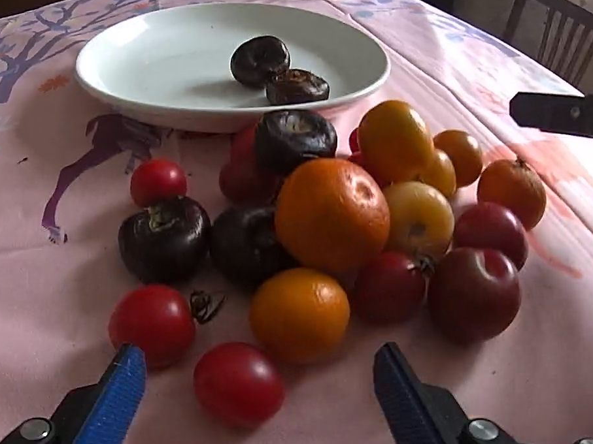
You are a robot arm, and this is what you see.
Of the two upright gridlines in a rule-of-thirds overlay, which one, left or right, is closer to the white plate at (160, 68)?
left
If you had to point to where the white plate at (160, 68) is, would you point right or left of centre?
left
